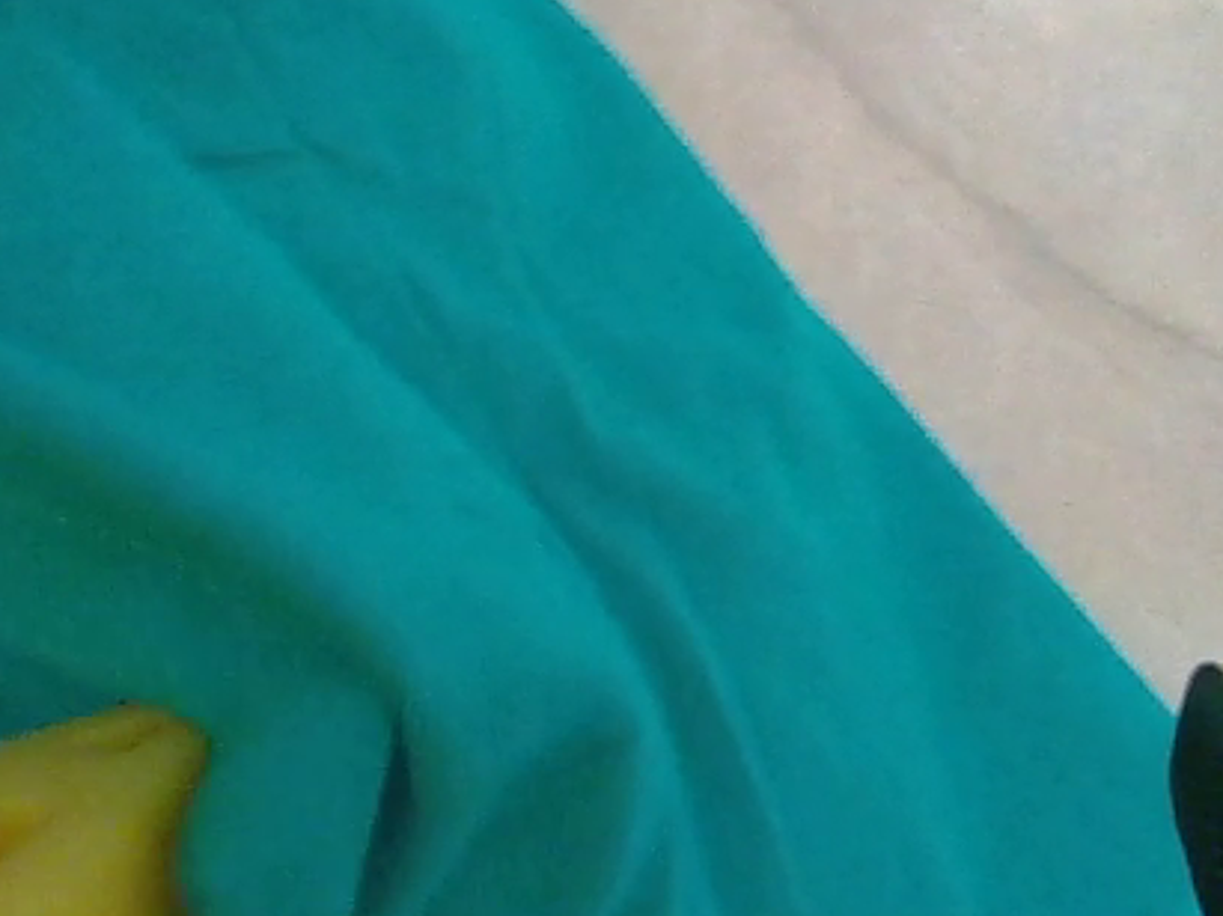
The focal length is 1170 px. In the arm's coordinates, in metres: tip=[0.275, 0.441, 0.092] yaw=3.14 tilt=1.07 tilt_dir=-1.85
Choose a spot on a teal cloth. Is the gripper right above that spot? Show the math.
Teal cloth: at (447, 331)
Spot straight below the gripper: (586, 795)
Gap right in the picture ≈ -0.017 m
Gap up in the picture ≈ 0.059 m
Picture right, in the arm's axes = (cos(yaw), sin(yaw)) = (cos(3.14), sin(3.14)) = (-1.000, 0.002)
Picture up, in the arm's axes = (-sin(yaw), cos(yaw)) = (-0.002, -1.000)
Move = gap right * picture right + gap up * picture up = -0.017 * (-1.000, 0.002) + 0.059 * (-0.002, -1.000) = (0.017, -0.059) m
Target = tip + move = (0.275, 0.441) + (0.017, -0.059) = (0.292, 0.382) m
Distance to move = sqrt(0.017^2 + (-0.059)^2) = 0.061 m
Lined up (within 0.02 m)? 0.061 >= 0.02, so no
